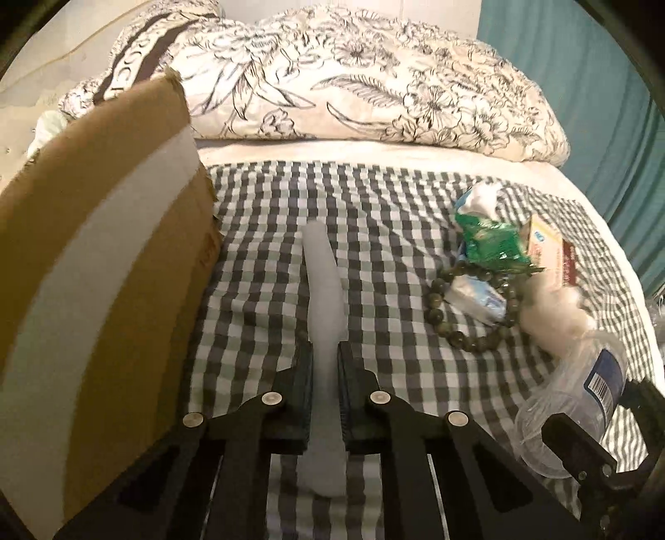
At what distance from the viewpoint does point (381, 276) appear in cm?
19.7

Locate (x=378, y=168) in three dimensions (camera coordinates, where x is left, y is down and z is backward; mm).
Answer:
(-71, -147, -295)

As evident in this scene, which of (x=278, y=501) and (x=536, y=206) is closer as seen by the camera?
(x=278, y=501)

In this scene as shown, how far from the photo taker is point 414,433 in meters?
0.061

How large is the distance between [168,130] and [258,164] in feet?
0.670

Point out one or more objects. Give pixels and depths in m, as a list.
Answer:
- white foam strip [323, 291]: 0.151 m
- cardboard box [104, 249]: 0.069 m

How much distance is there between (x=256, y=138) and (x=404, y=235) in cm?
26.5

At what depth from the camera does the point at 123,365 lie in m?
0.076

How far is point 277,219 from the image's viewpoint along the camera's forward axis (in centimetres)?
23.3

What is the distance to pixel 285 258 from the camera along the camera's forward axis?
0.206 m

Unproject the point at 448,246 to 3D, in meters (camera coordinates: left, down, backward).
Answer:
(-0.119, -0.036, -0.219)

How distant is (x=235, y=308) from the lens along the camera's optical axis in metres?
0.176

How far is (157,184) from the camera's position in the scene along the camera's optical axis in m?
0.100

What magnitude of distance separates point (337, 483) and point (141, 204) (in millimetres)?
166

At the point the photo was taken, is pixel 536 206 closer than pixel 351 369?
No

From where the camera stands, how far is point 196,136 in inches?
12.29

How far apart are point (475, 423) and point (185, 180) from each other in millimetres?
177

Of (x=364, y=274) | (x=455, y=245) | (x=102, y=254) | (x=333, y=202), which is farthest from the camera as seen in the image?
(x=333, y=202)
